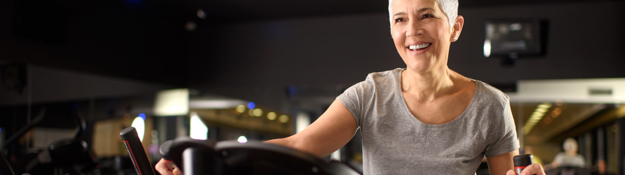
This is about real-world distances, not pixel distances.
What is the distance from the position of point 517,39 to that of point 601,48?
891mm

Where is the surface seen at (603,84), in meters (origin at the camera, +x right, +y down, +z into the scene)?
(3.08, -0.03, 5.58)

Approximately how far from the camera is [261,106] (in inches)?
264

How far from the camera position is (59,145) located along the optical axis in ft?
7.96

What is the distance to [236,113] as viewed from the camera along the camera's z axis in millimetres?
6685

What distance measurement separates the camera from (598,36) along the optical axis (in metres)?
5.38

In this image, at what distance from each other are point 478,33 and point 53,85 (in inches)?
162

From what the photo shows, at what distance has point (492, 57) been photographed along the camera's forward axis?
5.37 meters

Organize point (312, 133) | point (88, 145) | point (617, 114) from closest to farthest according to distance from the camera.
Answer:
point (312, 133) → point (88, 145) → point (617, 114)

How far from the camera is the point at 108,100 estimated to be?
5609mm

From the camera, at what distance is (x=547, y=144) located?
21.0 ft

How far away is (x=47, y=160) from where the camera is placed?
2.52m

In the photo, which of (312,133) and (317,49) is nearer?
(312,133)

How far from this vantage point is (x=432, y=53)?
1.35 meters

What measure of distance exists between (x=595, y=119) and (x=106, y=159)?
18.3 feet

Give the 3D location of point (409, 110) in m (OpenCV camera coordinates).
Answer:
(0.26, 0.06, 1.41)

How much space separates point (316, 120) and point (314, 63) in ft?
15.2

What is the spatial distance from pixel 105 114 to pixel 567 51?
4.87 meters

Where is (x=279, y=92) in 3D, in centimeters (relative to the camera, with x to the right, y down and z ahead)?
(-40, 6, 645)

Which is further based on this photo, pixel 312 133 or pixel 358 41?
pixel 358 41

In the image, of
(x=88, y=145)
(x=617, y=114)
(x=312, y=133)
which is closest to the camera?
(x=312, y=133)

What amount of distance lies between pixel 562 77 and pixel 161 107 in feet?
15.1

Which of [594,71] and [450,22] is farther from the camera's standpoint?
[594,71]
